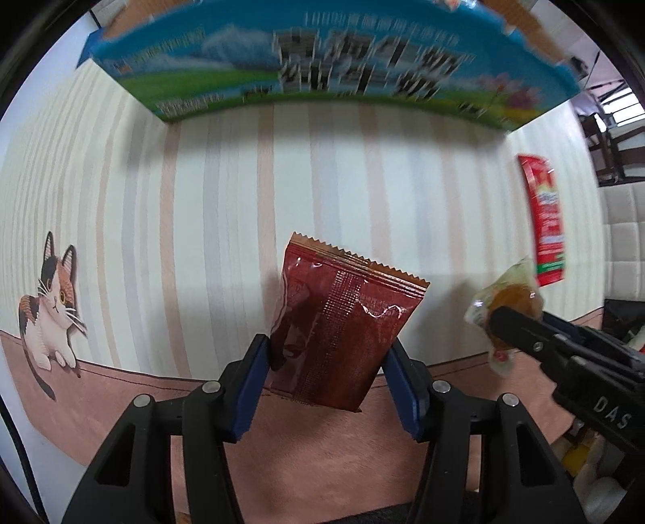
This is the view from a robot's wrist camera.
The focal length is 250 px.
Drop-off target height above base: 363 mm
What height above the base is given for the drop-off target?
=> 363 mm
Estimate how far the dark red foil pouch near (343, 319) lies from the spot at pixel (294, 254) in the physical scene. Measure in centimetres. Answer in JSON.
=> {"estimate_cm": 3.2}
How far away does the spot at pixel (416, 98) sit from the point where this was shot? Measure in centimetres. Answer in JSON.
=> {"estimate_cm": 15.0}
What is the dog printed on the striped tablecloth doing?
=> It's a cat, and it's sitting.
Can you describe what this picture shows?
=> A black gripper reaches toward a shiny dark red packet on a striped tablecloth with a cat print, with a blue and green box, a slim red packet and a clear-wrapped brown item nearby.
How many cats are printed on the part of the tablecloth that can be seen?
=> There is one cat printed on it.
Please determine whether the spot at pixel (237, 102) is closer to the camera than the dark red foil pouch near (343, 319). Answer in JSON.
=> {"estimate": false}
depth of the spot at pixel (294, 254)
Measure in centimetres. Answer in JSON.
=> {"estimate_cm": 9.6}
